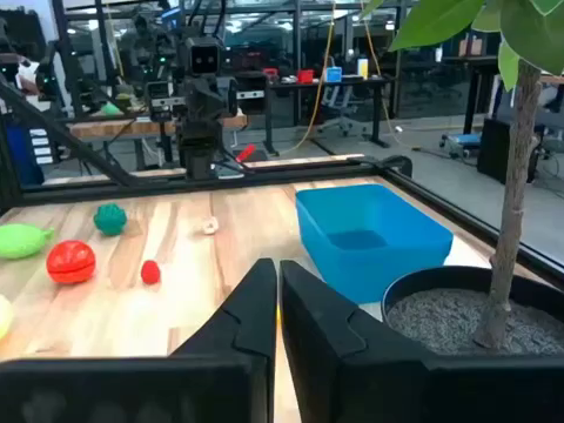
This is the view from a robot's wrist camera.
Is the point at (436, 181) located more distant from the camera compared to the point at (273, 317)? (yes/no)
Yes.
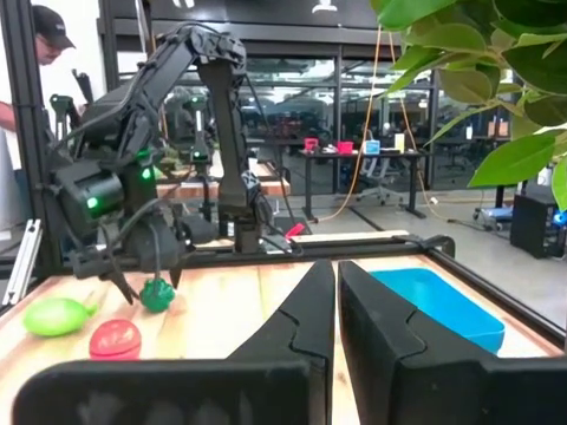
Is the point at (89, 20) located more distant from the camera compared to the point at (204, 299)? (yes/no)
Yes.
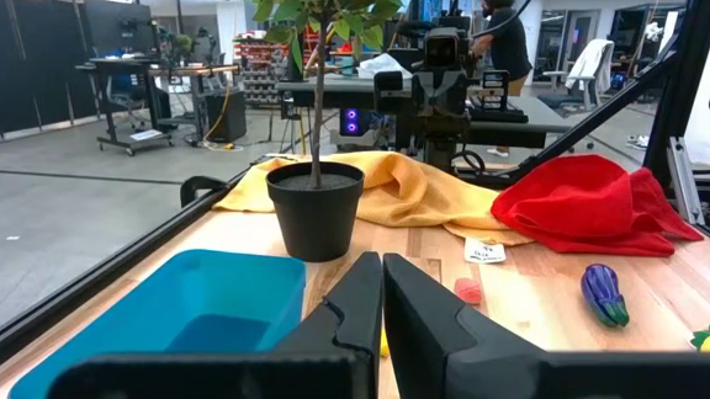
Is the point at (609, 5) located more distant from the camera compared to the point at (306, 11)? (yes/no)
Yes.
